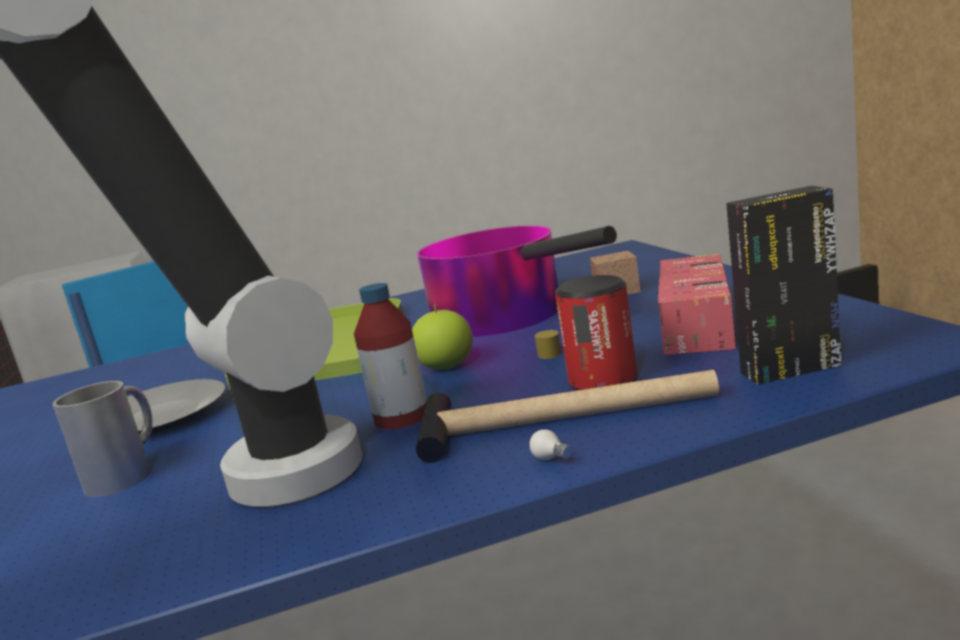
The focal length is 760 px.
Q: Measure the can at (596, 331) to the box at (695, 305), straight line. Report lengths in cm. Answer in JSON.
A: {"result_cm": 14.1}
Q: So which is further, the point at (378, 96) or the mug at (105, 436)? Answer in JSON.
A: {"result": "point at (378, 96)"}
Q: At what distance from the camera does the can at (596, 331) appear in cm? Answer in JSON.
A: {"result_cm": 76.9}
